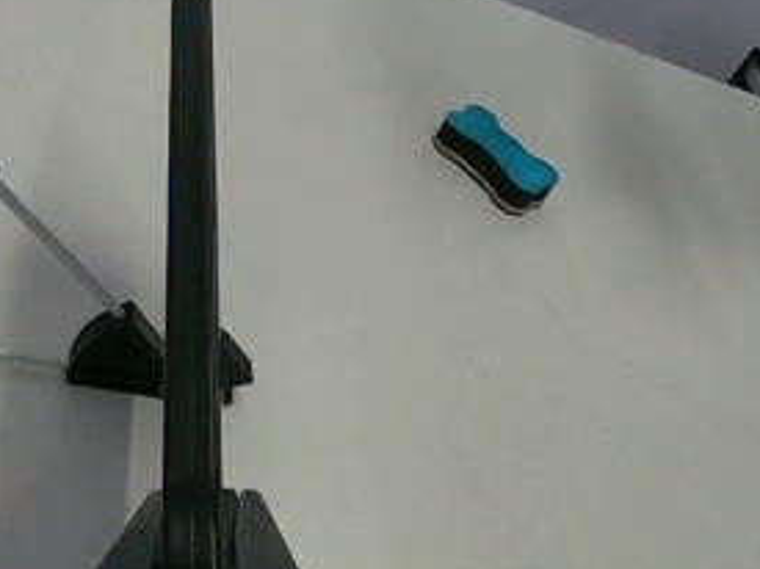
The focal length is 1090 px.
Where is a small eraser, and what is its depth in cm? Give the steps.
Position in the image: (518, 178)
Endpoints: (448, 115), (542, 200)
Size in the image = sqrt((542 - 448)^2 + (200 - 115)^2) = 127 px
True size: about 7.4 cm
Distance = focal length * true size / size in the image = 1090 * 7.4 / 127 = 63.5 cm
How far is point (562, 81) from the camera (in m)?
0.754
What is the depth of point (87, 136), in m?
0.540
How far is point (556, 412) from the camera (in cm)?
53.1
